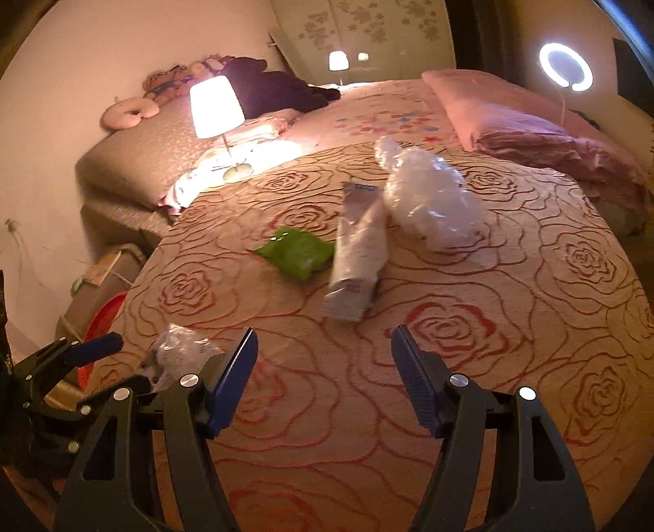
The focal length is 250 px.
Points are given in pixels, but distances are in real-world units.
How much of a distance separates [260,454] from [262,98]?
1.57 metres

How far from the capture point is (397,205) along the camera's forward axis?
17.4 cm

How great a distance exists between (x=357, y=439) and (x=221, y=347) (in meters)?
0.12

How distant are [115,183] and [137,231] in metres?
0.26

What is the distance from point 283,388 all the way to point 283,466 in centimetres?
5.1

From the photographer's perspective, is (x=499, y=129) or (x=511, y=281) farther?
(x=499, y=129)

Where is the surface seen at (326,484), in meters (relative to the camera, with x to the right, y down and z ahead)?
(0.001, 0.117, 0.101)

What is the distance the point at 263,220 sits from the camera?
0.889 ft

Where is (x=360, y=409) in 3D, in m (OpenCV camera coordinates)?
(0.020, 0.080, 0.128)

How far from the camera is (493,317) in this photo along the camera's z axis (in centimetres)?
14.2

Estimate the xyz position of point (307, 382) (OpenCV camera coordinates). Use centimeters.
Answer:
(-1.1, 7.0, 14.5)

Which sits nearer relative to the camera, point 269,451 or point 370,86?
point 269,451

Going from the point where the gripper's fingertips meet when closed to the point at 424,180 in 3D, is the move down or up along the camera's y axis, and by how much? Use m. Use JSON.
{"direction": "up", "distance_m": 0.097}

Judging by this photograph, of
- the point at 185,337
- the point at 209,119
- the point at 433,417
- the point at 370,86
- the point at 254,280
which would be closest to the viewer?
the point at 433,417

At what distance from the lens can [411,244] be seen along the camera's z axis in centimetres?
20.1

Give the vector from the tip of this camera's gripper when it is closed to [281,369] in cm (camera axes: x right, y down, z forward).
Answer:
(-2.9, 2.9, 2.5)

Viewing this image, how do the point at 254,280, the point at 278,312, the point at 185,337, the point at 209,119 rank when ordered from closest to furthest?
1. the point at 185,337
2. the point at 278,312
3. the point at 254,280
4. the point at 209,119

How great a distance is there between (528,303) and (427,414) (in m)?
0.14

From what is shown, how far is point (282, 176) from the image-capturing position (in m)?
0.34

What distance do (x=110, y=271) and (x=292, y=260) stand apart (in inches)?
38.11

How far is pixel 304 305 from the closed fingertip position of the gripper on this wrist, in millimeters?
58

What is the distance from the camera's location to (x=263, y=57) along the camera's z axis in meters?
2.03

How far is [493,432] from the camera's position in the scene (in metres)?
0.10

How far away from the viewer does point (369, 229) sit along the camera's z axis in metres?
0.19

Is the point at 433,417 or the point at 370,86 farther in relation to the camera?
the point at 370,86

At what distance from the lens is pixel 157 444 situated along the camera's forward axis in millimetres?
123

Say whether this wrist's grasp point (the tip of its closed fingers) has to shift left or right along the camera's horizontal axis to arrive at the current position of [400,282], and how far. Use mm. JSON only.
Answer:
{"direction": "right", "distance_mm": 54}
